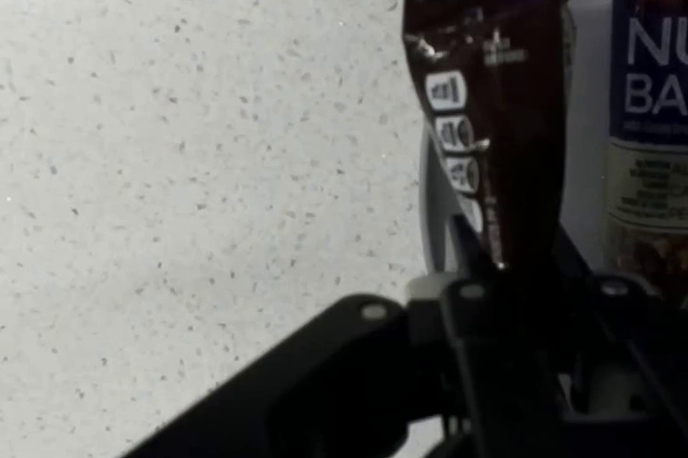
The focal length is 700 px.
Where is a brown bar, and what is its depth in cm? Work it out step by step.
Location: (491, 70)
Edges: (418, 99), (564, 103)
Apparent size = √((564 − 418)² + (103 − 99)²) = 146 px
True size ≈ 2.7 cm
Distance = focal length × true size / apparent size = 700 × 2.7 / 146 = 12.9 cm
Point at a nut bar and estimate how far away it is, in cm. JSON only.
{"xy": [682, 70], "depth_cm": 17.4}
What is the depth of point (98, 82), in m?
0.239
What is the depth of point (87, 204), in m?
0.254
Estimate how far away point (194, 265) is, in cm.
25.0
